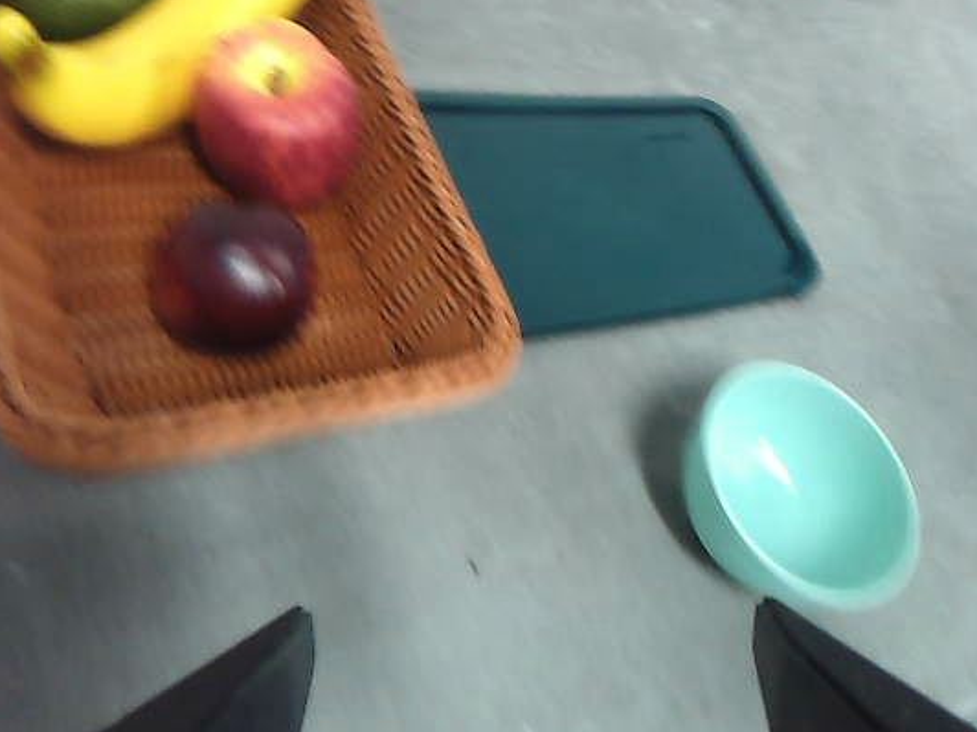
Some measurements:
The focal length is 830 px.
Query: What vertical offset, in the gripper frame, lies between the dark flat tray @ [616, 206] and the gripper's approach axis?
Result: Should be 1.9 cm up.
Query: how far is the dark flat tray in front of gripper along the direction its pointing
Result: 41.8 cm forward.
Query: How far is the plum from my fingertips?
Result: I estimate 23.1 cm.
Query: how far left right up down to get on the apple
Result: Shift it 10.7 cm left and 7.2 cm up.
Query: Would a 7 cm advance of the TCP along its approach vector fall short of the wicker basket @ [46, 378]?
Result: Yep
Query: Would the gripper still be short of the apple after advancing 10 cm in the direction it points?
Result: Yep
